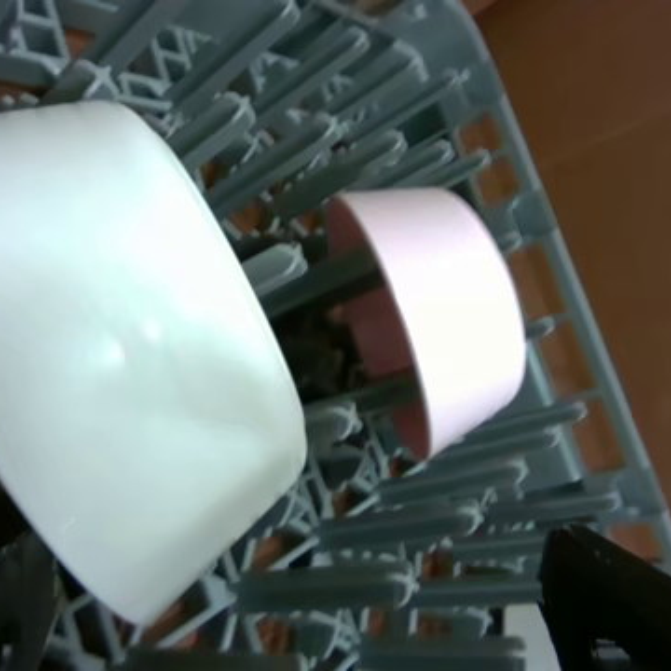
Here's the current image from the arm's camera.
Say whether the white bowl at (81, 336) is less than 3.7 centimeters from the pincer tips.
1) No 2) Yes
1

